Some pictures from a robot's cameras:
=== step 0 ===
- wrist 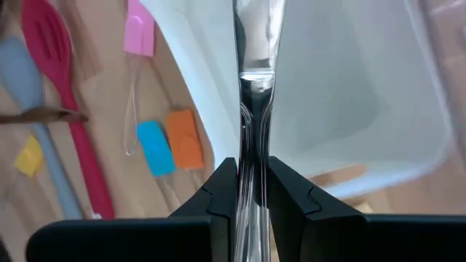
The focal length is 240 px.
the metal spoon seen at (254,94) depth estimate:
0.09 meters
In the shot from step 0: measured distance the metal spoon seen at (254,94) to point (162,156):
0.18 meters
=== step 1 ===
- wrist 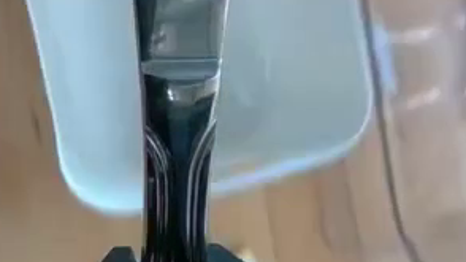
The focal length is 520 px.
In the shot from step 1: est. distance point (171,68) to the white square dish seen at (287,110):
0.19 meters
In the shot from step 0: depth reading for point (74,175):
0.30 meters
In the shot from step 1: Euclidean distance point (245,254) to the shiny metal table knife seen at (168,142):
0.23 meters
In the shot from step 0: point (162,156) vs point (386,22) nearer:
Point (386,22)
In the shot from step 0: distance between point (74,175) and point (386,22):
0.37 meters
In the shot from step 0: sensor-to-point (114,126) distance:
0.27 meters
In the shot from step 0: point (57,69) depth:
0.26 meters
